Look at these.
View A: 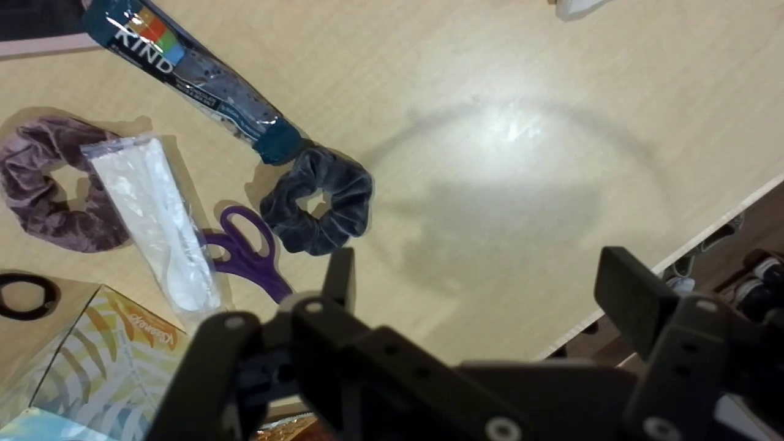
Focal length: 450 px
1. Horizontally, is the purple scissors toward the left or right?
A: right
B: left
B: left
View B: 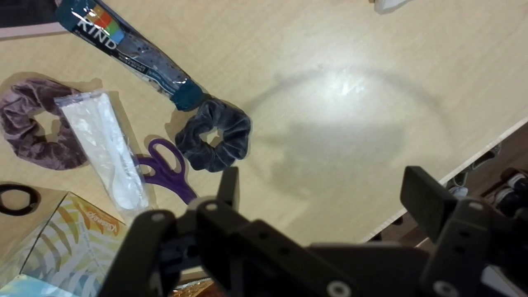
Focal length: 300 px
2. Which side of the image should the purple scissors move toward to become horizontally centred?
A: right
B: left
A: right
